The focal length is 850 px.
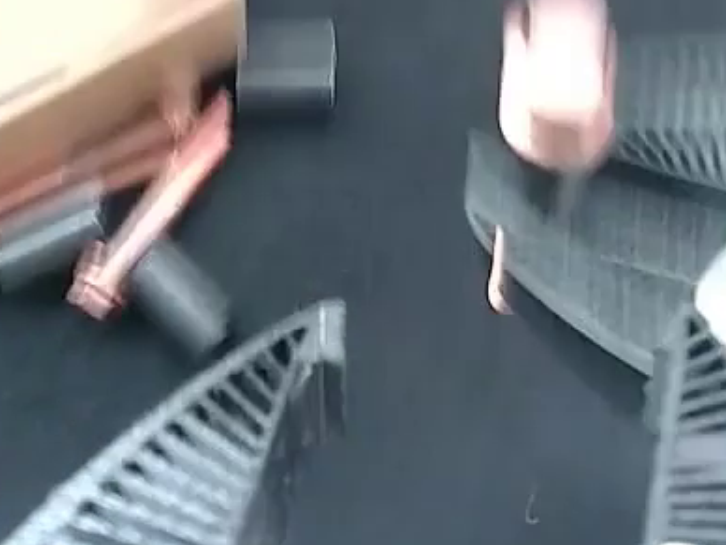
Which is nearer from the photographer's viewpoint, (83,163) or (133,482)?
(133,482)

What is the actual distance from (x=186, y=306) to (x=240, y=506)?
6.12 inches

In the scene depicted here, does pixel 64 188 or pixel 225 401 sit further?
pixel 64 188

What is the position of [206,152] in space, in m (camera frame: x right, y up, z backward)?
(-0.046, 0.036, -0.253)

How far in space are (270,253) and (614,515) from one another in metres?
0.128

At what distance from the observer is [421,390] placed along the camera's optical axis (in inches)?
10.09

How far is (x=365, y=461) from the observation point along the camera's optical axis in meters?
0.252

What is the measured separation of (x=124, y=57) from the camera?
0.725ft

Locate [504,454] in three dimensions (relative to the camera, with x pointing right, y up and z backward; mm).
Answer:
(42, -53, -256)

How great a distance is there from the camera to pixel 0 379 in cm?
24.7

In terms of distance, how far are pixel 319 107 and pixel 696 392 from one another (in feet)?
0.596

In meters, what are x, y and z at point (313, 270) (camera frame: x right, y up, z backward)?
(-0.015, 0.001, -0.258)

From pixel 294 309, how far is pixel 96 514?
166 millimetres

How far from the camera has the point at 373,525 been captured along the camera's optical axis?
250 millimetres

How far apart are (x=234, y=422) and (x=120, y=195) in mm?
163

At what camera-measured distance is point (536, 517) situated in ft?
0.834

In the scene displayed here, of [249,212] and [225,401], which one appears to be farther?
[249,212]

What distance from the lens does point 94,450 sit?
24.6cm

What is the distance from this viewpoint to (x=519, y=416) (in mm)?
258

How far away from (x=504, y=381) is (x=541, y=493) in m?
0.034

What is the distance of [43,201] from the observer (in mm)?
245
